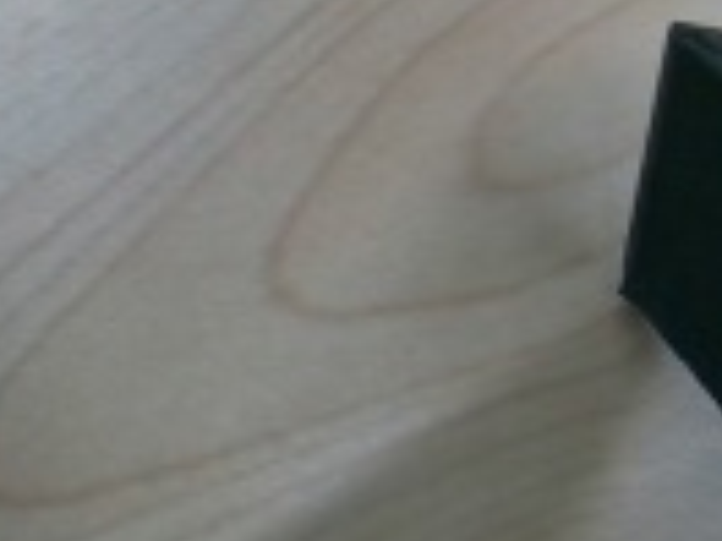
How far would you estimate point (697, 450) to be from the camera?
0.111m

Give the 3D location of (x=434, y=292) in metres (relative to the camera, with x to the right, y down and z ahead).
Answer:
(0.006, 0.002, 0.111)

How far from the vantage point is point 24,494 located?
100mm

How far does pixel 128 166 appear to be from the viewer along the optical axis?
0.354 ft

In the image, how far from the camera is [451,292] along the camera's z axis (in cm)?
11.1

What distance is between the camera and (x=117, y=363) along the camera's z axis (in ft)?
0.341

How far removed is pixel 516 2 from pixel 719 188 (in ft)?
0.114

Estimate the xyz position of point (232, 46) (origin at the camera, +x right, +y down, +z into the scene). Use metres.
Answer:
(-0.012, -0.021, 0.112)

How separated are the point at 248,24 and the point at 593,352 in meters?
0.043

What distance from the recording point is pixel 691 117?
9.6cm

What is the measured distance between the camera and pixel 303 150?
0.366 ft

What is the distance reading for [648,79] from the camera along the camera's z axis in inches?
4.76

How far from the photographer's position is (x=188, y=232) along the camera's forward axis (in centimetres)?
10.8

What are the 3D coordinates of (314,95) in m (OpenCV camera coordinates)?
(-0.005, -0.017, 0.113)

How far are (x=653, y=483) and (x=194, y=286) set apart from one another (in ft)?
0.140

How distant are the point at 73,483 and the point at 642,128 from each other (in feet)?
0.207
